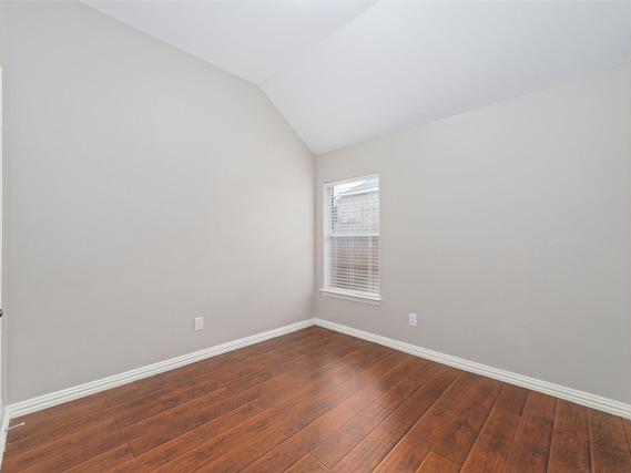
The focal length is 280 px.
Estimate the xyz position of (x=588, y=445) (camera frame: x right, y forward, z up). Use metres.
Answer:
(1.58, 1.62, -1.21)

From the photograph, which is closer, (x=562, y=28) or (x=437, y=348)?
(x=562, y=28)

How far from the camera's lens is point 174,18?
2.38m

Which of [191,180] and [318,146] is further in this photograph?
[318,146]

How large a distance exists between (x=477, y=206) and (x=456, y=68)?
118 cm

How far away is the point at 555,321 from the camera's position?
214 centimetres

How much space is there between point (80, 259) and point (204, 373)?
1374mm

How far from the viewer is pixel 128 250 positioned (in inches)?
95.5

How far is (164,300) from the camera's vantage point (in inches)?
103

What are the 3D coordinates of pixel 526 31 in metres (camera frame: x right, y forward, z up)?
(1.47, 1.96, 1.43)

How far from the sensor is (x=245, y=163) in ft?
10.6

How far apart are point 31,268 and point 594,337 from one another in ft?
13.0

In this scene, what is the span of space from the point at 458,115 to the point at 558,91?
72 cm

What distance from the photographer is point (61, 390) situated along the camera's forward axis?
6.94 ft

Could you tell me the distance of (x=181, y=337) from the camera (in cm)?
272

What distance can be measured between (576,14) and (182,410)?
12.2 feet

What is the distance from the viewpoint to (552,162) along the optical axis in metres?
2.15

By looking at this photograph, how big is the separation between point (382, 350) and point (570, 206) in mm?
2094

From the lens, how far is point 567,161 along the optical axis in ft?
6.88

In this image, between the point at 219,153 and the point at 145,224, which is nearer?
the point at 145,224

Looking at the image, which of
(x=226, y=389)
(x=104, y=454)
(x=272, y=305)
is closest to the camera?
(x=104, y=454)

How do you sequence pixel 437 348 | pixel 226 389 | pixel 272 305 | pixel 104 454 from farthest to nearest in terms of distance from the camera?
pixel 272 305 > pixel 437 348 > pixel 226 389 > pixel 104 454

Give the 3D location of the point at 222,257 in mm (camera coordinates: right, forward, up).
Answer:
(-981, 3020, -222)
